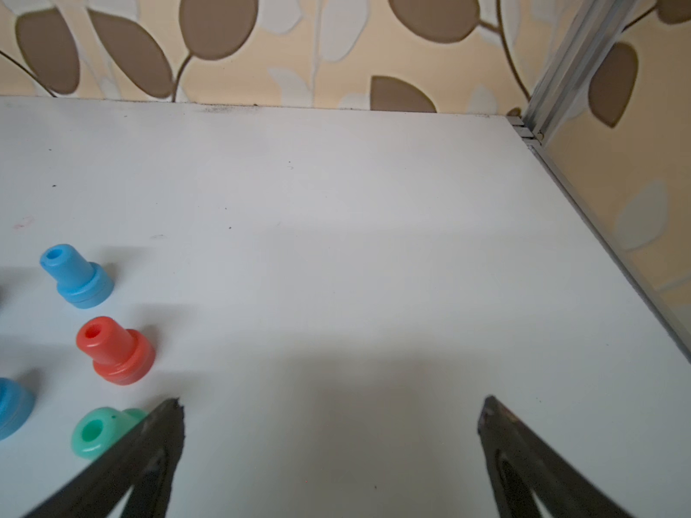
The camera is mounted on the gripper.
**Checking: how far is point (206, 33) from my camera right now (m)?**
0.331

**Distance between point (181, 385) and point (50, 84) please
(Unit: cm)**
45.0

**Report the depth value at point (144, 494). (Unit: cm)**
7.9

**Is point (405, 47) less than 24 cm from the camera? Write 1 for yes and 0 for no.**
0

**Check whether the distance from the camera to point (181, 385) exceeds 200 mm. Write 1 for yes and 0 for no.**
0

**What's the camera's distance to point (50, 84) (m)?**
0.353

